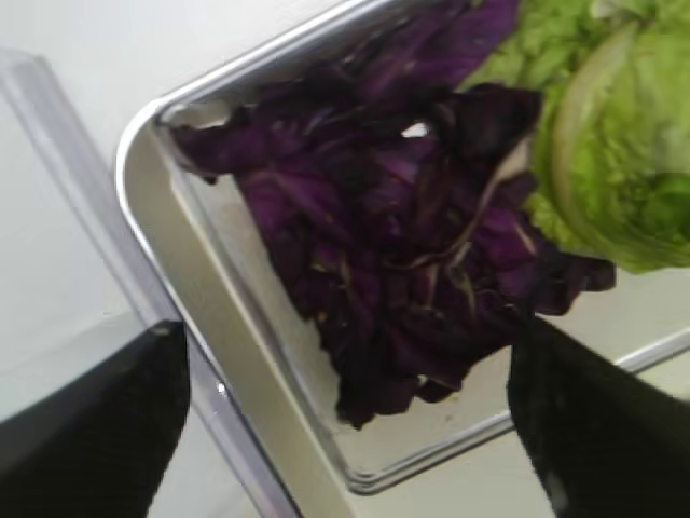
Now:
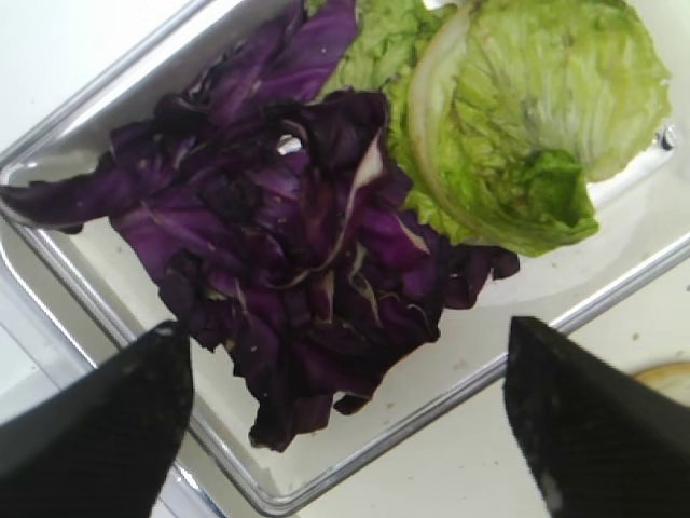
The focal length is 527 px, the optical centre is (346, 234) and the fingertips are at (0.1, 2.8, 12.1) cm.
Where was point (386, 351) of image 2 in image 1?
[471, 346]
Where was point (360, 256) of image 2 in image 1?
[464, 249]
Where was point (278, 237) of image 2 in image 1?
[399, 218]
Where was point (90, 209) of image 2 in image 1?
[227, 162]
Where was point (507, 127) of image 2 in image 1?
[637, 146]
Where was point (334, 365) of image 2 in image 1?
[421, 352]
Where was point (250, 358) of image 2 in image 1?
[339, 334]
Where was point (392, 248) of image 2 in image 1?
[500, 246]
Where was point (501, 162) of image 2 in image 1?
[621, 178]
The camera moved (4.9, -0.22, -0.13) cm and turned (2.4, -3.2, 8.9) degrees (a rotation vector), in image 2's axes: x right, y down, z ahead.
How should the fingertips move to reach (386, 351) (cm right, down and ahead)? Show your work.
Same point in image 1: (471, 346)
Lens distortion: small
With the camera's turn undone = (471, 346) rotated by (-2.4, 3.2, -8.9) degrees = (522, 348)
Shift in x = 522 - 386 = 136 px
Pixels from centre = 522 - 346 = 176 px
Depth = (focal length * move right - pixels from centre * move ahead) / shift = (527 * 4.9 - 176 * (-0.13)) / 136 = (2582.3 - (-22.88)) / 136 = 2605.18 / 136 = 19.2 cm
Right of the camera = (x - centre x) * depth / focal length = (386 - 346) * 19.2 / 527 = 1.5 cm
Down from the camera = (y - centre y) * depth / focal length = (351 - 234) * 19.2 / 527 = 4.3 cm
Offset = (right, down, depth) - fingertips = (1.5, 4.3, 19.2) - (0.1, 2.8, 12.1) = (1.4, 1.5, 7.1) cm
Between the fingers? no
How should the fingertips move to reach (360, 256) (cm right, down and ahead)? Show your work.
Same point in image 1: (464, 249)
Lens distortion: small
With the camera's turn undone = (464, 249) rotated by (-2.4, 3.2, -8.9) degrees = (498, 250)
Shift in x = 498 - 360 = 138 px
Pixels from centre = 498 - 346 = 152 px
Depth = (focal length * move right - pixels from centre * move ahead) / shift = (527 * 4.9 - 152 * (-0.13)) / 138 = (2582.3 - (-19.76)) / 138 = 2602.06 / 138 = 18.9 cm
Right of the camera = (x - centre x) * depth / focal length = (360 - 346) * 18.9 / 527 = 0.5 cm
Down from the camera = (y - centre y) * depth / focal length = (256 - 234) * 18.9 / 527 = 0.8 cm
Offset = (right, down, depth) - fingertips = (0.5, 0.8, 18.9) - (0.1, 2.8, 12.1) = (0.4, -2.0, 6.8) cm
Between the fingers? no
